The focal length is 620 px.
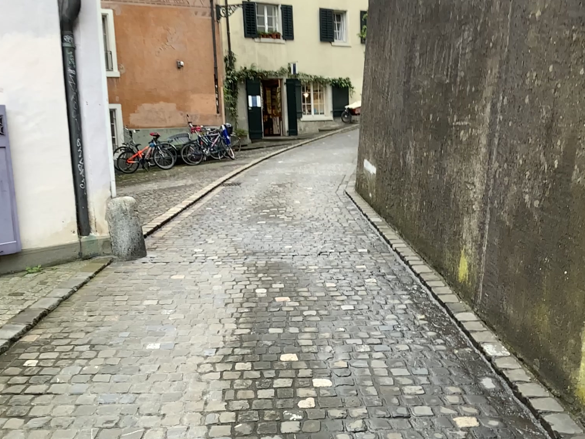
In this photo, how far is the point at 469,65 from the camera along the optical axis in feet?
13.6

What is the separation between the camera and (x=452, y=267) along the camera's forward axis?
4.34 meters

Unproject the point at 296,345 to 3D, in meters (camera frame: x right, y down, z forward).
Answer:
(0.02, 0.72, 3.50)

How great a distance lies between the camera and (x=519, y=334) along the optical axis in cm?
320

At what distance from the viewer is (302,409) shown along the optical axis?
9.20ft

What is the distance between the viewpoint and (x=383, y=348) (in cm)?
344

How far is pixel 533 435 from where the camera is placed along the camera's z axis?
8.30ft

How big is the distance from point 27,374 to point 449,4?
150 inches

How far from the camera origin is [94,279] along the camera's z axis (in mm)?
4734

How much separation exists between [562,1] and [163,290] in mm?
3120

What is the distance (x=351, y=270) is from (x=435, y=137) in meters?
1.24

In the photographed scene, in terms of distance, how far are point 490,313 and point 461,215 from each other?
845 mm

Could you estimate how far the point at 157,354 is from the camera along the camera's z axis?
11.2 feet

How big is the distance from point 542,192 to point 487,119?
0.89 metres

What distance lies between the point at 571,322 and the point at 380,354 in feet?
3.42

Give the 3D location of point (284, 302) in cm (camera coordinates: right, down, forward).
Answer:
(-5, 57, 420)

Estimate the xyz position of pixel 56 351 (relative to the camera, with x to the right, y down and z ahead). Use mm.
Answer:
(-1321, 739, 3446)

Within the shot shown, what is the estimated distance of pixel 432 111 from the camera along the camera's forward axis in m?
4.98
